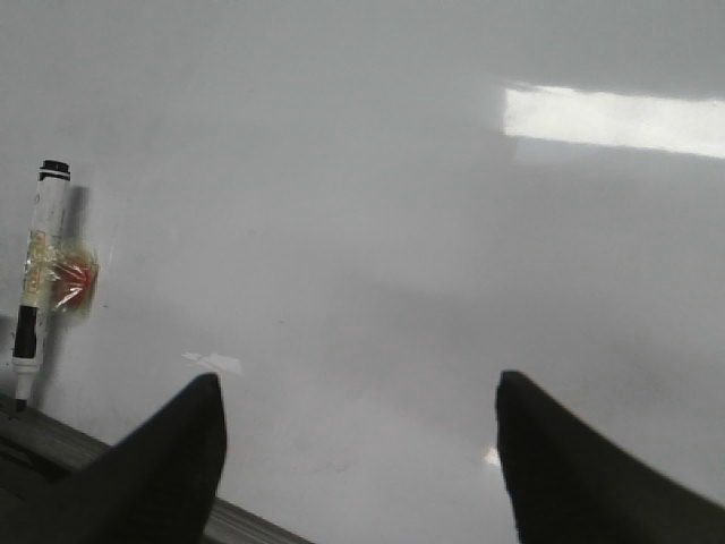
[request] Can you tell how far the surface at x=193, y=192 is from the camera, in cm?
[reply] 32 centimetres
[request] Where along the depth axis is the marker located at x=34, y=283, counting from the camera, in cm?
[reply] 32 centimetres
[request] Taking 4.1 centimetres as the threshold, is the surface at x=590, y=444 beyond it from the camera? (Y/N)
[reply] Y
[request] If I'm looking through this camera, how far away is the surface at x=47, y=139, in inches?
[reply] 14 inches
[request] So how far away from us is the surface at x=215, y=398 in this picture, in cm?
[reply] 10 centimetres
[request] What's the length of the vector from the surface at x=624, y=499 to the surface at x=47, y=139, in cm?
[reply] 40 centimetres
